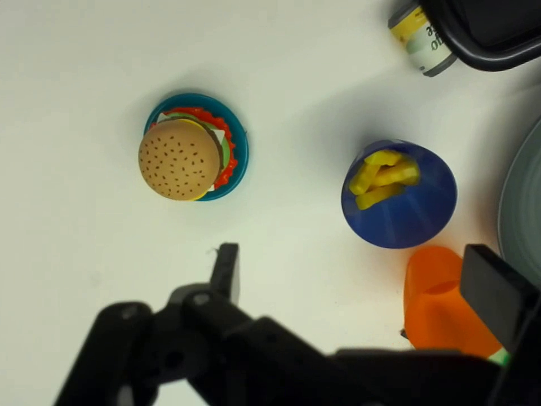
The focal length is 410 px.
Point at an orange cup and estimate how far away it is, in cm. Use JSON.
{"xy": [437, 316], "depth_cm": 37.8}
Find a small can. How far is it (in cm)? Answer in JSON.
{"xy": [421, 48], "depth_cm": 30.2}
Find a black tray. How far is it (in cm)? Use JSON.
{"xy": [495, 60], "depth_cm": 29.5}
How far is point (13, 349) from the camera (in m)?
0.52
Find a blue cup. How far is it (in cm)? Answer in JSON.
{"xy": [408, 223], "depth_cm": 32.4}
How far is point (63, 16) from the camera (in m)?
0.36
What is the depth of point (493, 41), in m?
0.31
